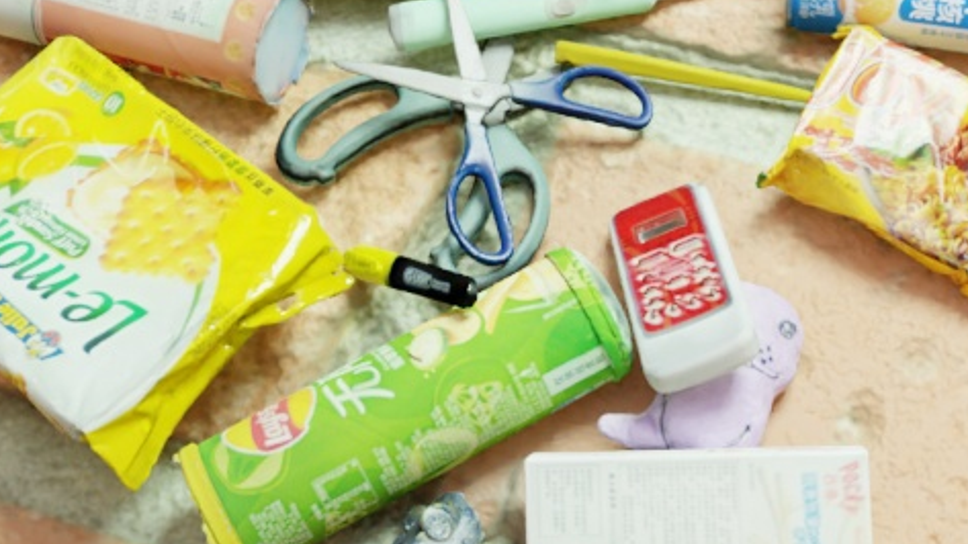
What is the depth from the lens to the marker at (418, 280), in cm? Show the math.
Edge pixels: (343, 257), (477, 295)
Actual size across the view ≈ 6.9 cm
Size in pixels = sqrt((477 - 343)^2 + (295 - 257)^2) = 139 px
Focal length ≈ 1880 px
Distance from the camera = focal length * actual size / size in pixels = 1880 * 6.9 / 139 = 93.3 cm
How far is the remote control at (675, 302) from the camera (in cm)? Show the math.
Edge pixels: (655, 194), (707, 381)
Actual size across the view ≈ 9.4 cm
Size in pixels = sqrt((707 - 655)^2 + (381 - 194)^2) = 194 px
Distance from the camera = focal length * actual size / size in pixels = 1880 * 9.4 / 194 = 91.1 cm
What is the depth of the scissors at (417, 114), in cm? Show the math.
Edge pixels: (275, 164), (540, 164)
Actual size across the view ≈ 14.1 cm
Size in pixels = 540 - 275 = 265 px
Distance from the camera = focal length * actual size / size in pixels = 1880 * 14.1 / 265 = 100.0 cm
